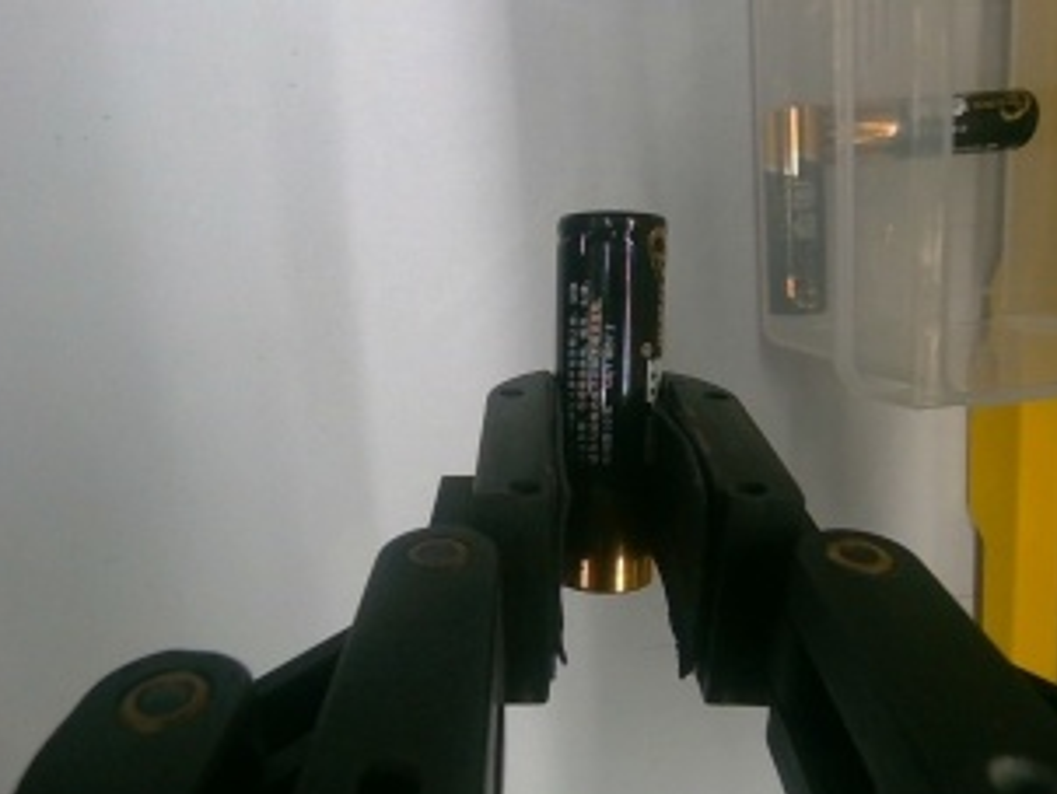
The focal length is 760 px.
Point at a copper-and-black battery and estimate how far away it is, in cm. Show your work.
Pixel: (610, 243)
Edges: (610, 215), (610, 589)
Span in the image = 589 - 215 = 374 px
Physical span ≈ 5.0 cm
Distance = focal length * physical span / span in the image = 760 * 5.0 / 374 = 10.2 cm
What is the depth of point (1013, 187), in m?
0.214
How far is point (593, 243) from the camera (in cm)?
9.6
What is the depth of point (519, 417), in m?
0.096
